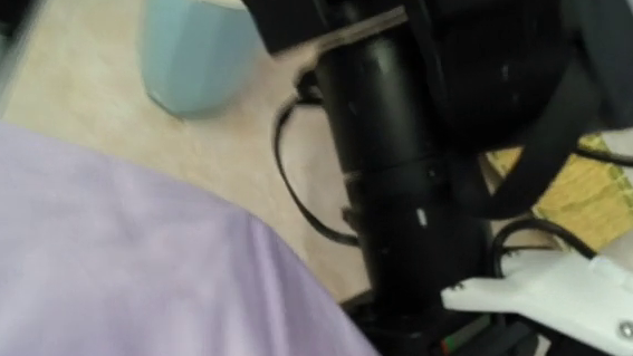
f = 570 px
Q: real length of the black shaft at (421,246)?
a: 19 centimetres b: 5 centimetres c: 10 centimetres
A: c
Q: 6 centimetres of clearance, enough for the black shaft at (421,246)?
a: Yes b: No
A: a
